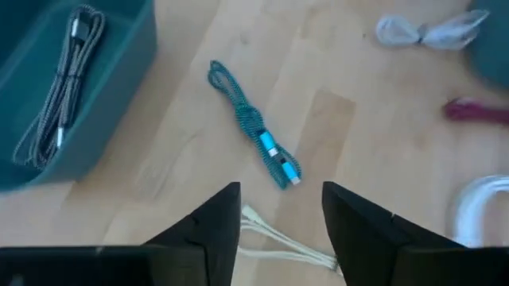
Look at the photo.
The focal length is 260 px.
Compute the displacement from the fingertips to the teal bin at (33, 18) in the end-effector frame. left: 0.232 metres / up: 0.087 metres / forward: 0.183 metres
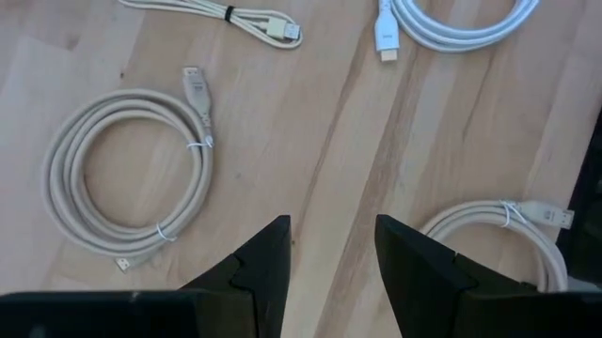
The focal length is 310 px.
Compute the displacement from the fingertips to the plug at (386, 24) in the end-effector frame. right: 0.061 metres / up: 0.086 metres / forward: 0.195 metres
